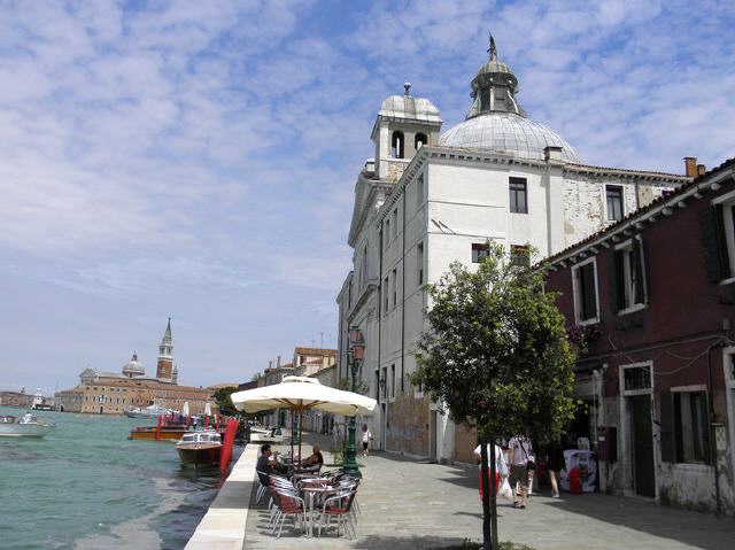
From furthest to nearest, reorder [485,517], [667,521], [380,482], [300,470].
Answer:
[380,482] → [300,470] → [667,521] → [485,517]

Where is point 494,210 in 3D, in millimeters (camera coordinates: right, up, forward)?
(4984, 2526, 26734)

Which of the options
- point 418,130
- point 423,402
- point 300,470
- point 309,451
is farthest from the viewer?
point 418,130

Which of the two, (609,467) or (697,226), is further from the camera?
(609,467)

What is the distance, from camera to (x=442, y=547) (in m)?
8.29

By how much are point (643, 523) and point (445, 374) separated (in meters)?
4.90

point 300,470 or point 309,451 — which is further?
point 309,451

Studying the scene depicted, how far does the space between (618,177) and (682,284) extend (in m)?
16.5

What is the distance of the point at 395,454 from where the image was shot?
29.2 metres

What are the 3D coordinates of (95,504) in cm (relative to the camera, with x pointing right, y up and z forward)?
(-771, -652, 1931)

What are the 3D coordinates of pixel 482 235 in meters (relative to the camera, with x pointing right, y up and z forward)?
(4.48, 1.52, 26.42)

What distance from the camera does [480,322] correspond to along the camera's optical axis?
26.2ft

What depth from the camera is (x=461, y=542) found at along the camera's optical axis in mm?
8641

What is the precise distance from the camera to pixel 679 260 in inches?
486

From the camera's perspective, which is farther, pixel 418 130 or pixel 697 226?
pixel 418 130

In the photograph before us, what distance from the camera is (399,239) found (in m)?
30.8

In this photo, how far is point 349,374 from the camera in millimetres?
42750

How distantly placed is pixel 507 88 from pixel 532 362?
1386 inches

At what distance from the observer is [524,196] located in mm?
27156

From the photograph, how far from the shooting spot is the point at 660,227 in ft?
42.3

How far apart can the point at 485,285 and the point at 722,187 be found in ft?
18.2

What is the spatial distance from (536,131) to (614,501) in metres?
24.9

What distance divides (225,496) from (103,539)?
2.85 meters
